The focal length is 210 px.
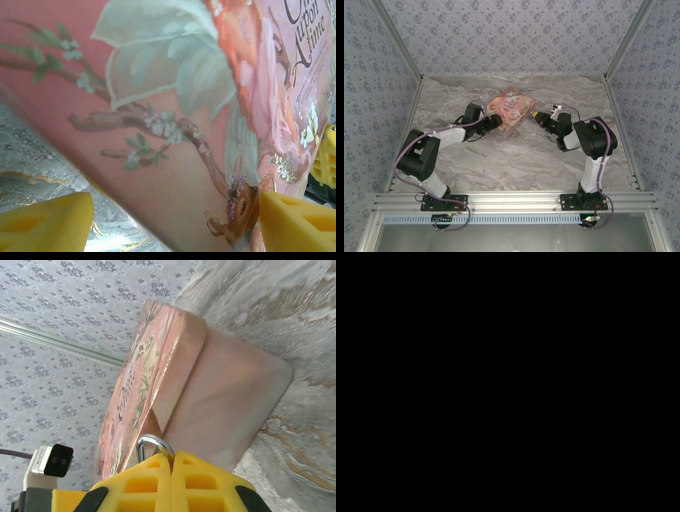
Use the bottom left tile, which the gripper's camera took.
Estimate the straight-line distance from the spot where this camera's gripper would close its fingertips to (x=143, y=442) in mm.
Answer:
20

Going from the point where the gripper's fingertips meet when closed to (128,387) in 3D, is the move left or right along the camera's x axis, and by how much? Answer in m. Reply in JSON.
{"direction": "left", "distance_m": 0.040}

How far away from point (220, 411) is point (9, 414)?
763 millimetres

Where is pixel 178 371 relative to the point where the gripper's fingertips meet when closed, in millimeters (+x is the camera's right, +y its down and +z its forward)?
(4, -44, 18)

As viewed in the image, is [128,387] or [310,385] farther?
[128,387]

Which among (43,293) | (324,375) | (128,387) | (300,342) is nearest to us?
(324,375)

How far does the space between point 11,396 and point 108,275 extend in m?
0.525

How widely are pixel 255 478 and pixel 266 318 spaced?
13.0cm

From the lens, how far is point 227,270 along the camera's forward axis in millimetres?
265

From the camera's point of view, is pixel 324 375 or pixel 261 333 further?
pixel 261 333

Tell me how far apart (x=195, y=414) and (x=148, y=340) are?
78 mm

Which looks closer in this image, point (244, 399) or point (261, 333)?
point (244, 399)

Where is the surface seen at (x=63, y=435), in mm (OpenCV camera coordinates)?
(-364, 170, 707)

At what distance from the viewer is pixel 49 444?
0.933 ft

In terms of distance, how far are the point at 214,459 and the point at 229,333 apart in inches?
5.37

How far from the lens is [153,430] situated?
0.124m

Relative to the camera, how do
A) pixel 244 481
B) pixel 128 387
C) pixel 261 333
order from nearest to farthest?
1. pixel 244 481
2. pixel 261 333
3. pixel 128 387

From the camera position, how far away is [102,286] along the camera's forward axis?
0.492 metres

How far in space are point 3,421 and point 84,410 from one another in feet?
0.793

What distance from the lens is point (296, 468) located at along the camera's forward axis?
0.118 m

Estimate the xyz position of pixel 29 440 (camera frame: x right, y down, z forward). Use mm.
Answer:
(-454, 178, 661)

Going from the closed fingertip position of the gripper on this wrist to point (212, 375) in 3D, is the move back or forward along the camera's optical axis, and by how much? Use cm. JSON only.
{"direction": "forward", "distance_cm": 2.5}

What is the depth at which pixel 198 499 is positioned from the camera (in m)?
0.059

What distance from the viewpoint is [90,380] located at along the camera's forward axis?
793 millimetres

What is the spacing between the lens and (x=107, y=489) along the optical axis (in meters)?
0.063

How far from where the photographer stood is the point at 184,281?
0.439 m

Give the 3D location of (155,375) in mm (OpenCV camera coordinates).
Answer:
(-8, -7, 124)
